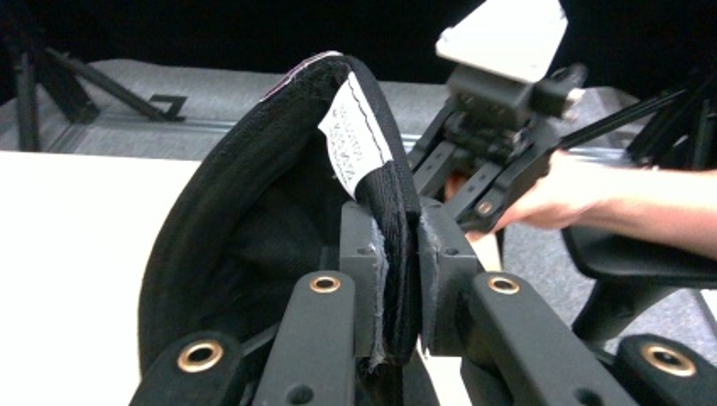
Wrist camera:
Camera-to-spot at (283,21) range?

around 1141 mm

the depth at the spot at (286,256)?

around 153 mm

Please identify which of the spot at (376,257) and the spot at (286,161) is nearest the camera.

the spot at (376,257)

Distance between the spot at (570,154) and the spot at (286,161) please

around 1470 mm

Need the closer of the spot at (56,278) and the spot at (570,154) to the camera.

the spot at (56,278)

